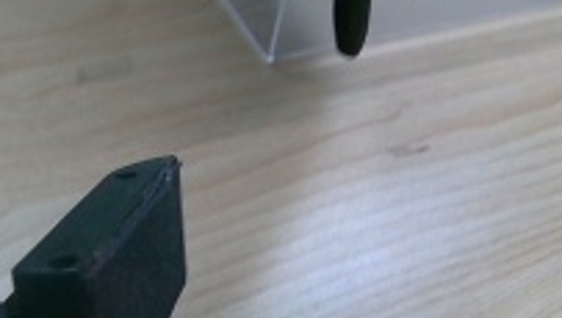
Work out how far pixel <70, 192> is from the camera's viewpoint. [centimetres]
24 centimetres
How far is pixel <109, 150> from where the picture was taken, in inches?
10 inches
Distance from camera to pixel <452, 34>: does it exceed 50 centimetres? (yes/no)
no
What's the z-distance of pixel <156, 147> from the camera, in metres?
0.26 metres
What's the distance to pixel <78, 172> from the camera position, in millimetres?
246 millimetres
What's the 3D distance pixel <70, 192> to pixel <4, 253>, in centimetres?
3 centimetres
